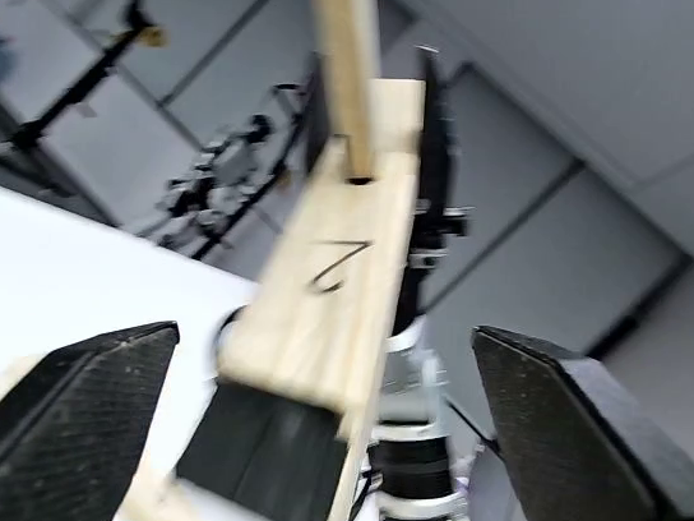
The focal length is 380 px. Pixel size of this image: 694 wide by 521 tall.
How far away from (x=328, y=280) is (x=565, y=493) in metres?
0.076

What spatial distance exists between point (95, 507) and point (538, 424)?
0.263 ft

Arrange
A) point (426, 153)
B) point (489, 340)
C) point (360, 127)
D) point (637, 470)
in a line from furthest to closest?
point (426, 153) → point (360, 127) → point (489, 340) → point (637, 470)

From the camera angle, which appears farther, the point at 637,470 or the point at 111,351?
the point at 111,351

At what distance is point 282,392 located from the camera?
8.7 cm

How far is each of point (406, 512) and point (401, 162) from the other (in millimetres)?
309

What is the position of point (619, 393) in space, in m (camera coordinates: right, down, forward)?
(0.043, 0.021, 0.060)

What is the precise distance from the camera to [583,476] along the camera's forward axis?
0.056 meters

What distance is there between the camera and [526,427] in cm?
7.4

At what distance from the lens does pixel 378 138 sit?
0.157 metres

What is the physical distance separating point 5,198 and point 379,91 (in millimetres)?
558

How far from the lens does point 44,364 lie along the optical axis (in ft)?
0.206

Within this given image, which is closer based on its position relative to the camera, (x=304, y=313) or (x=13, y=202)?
(x=304, y=313)

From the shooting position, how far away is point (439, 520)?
0.318 meters

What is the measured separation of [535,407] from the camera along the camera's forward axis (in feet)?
0.234

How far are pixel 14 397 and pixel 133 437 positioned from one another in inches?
1.05

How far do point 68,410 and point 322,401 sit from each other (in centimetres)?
4.8

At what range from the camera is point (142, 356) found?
0.080 m

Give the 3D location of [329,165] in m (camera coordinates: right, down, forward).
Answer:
(-0.007, -0.036, 0.155)

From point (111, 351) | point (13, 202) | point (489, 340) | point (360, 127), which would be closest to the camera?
point (111, 351)

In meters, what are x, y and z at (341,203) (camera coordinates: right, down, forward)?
(-0.002, -0.020, 0.138)

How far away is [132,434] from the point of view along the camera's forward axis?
75 mm

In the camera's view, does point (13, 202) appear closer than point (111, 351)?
No
